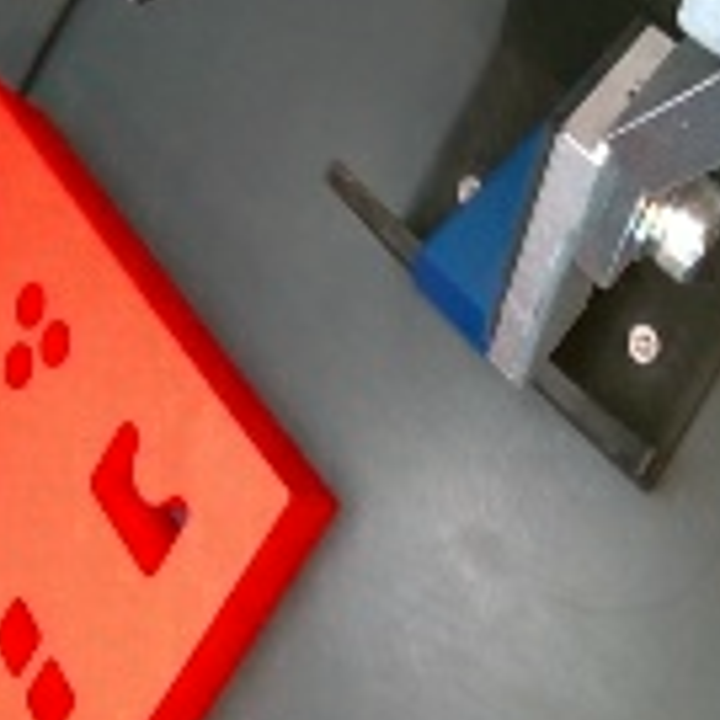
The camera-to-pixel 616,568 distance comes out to 305 mm.
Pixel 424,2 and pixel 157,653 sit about 226 mm from each other.
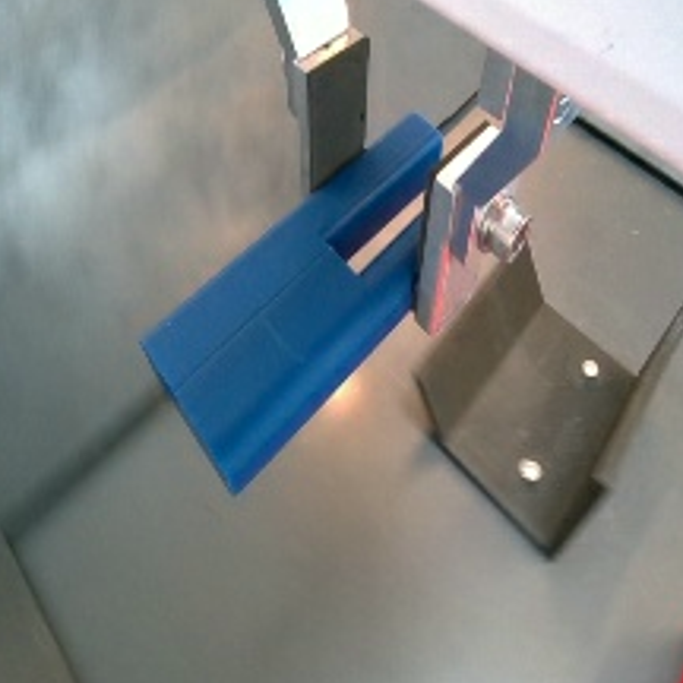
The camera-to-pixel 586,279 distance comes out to 369 mm.
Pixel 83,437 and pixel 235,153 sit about 167 mm from each other.
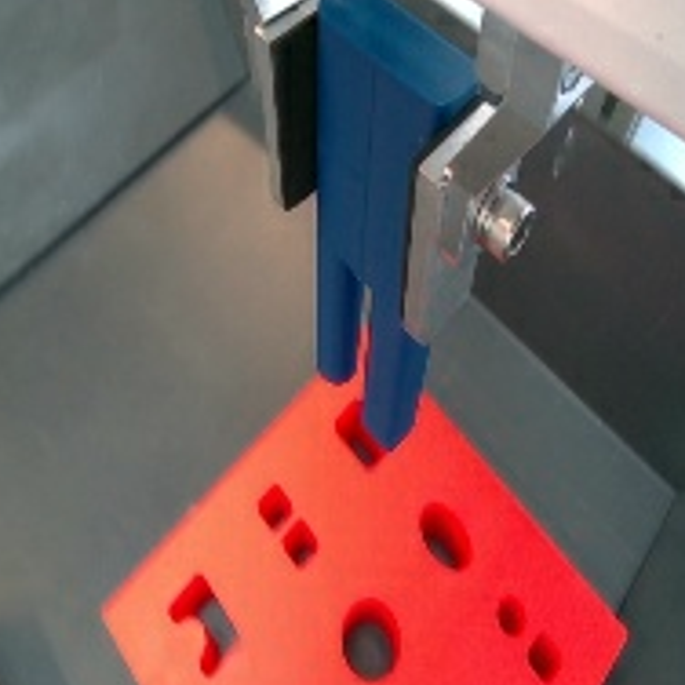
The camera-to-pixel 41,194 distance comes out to 498 mm.
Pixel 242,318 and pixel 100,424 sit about 129 mm from each other.
